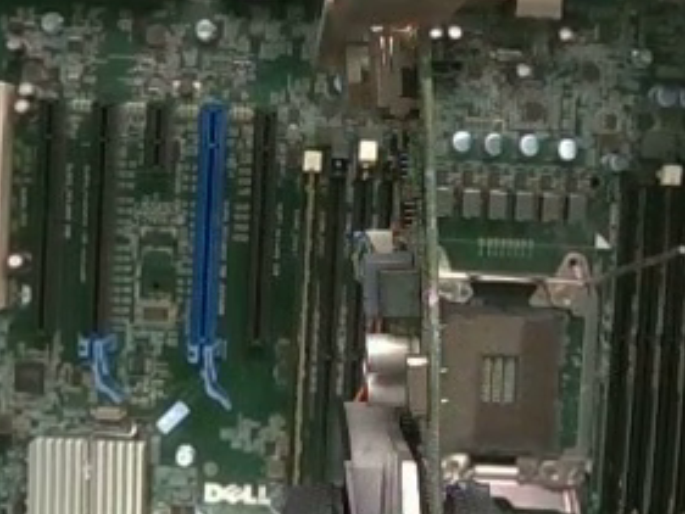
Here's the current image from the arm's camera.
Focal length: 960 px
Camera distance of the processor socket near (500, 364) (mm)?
376 mm
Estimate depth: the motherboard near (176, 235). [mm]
369 mm
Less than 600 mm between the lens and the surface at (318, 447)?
yep
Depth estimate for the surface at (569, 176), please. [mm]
374 mm
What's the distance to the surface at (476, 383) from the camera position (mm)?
376 mm
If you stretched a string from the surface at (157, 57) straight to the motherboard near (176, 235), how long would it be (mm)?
69 mm
